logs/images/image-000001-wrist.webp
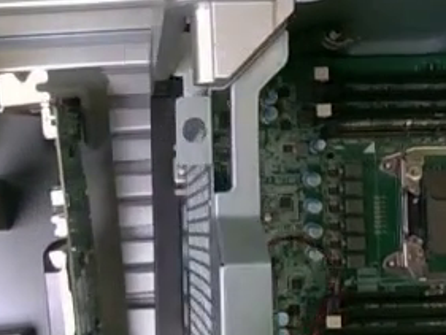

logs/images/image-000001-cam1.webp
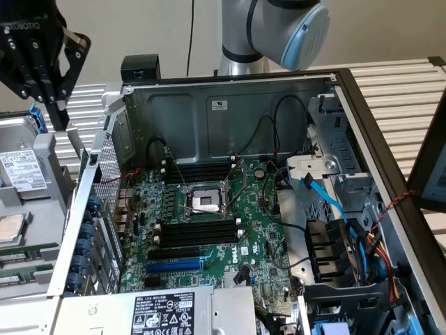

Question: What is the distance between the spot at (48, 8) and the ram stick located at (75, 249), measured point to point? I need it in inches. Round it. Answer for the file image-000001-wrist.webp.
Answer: 7 inches.

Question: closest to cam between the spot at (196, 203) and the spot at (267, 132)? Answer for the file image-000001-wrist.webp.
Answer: The spot at (196, 203).

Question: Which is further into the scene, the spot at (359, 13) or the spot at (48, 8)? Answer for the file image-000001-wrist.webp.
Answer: The spot at (48, 8).

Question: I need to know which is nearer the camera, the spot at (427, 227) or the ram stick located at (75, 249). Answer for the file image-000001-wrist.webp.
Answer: The ram stick located at (75, 249).

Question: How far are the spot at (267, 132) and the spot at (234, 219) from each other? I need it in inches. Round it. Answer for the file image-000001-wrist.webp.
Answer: 6 inches.

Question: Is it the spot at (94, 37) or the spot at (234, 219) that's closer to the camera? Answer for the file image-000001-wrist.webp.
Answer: The spot at (234, 219).

